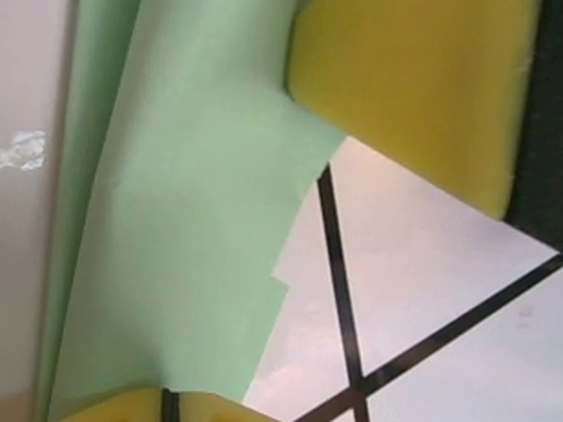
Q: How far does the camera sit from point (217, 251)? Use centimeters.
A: Approx. 10.9 centimeters.
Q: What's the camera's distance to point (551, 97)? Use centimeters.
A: Approx. 7.9 centimeters.
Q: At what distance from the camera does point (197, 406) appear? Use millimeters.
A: Approx. 86 millimeters.
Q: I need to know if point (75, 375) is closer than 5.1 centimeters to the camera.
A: No.
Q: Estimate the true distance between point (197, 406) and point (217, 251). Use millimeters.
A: Approx. 28 millimeters.
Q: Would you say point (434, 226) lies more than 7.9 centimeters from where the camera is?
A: Yes.
